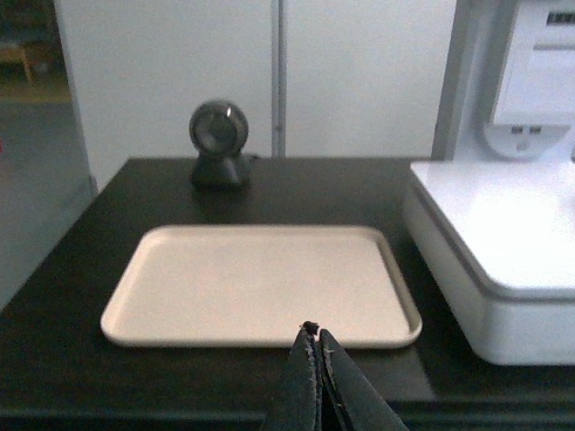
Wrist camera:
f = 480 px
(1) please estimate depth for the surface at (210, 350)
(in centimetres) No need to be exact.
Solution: Somewhere near 42 cm.
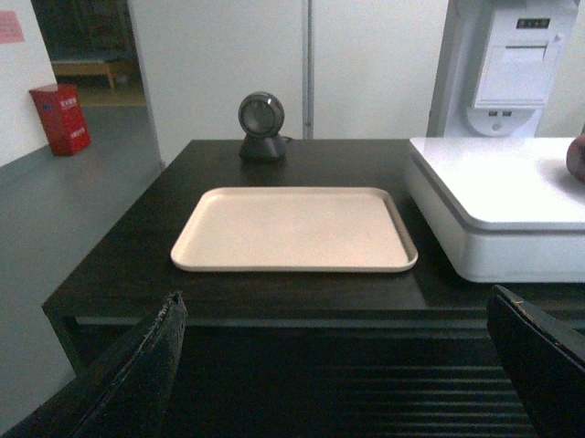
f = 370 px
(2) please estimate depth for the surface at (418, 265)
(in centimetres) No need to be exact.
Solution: Somewhere near 44 cm.
